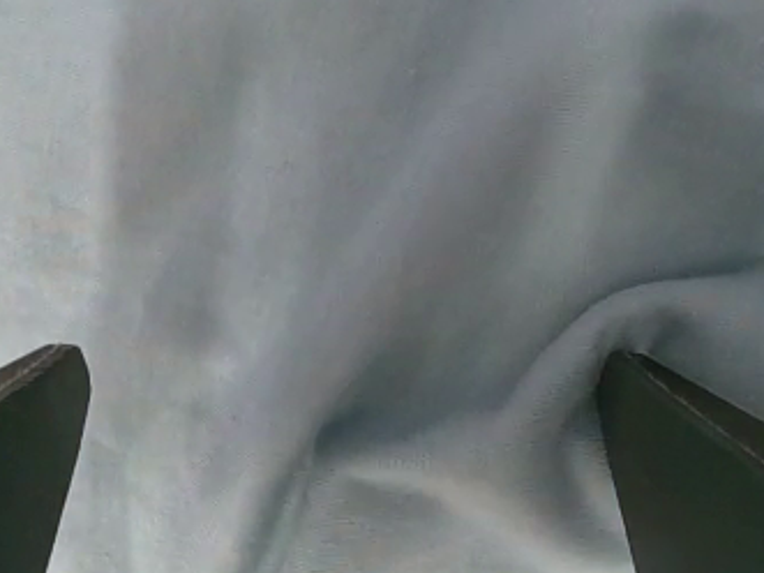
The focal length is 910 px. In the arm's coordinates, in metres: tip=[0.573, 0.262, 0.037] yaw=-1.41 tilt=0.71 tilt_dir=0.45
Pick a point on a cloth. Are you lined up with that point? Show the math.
Cloth: at (361, 65)
Spot straight below the gripper: (352, 344)
Gap right in the image ≈ 0.002 m
Gap up in the image ≈ 0.048 m
Image right, in the arm's axes = (cos(yaw), sin(yaw)) = (cos(-1.41), sin(-1.41)) = (0.160, -0.987)
Image up, in the arm's axes = (-sin(yaw), cos(yaw)) = (0.987, 0.160)
Move = gap right * image right + gap up * image up = 0.002 * (0.160, -0.987) + 0.048 * (0.987, 0.160) = (0.048, 0.006) m
New position = tip + move = (0.573, 0.262) + (0.048, 0.006) = (0.621, 0.268) m
Distance to move = sqrt(0.048^2 + 0.006^2) = 0.048 m
Lined up (within 0.02 m)? 0.048 >= 0.02, so no
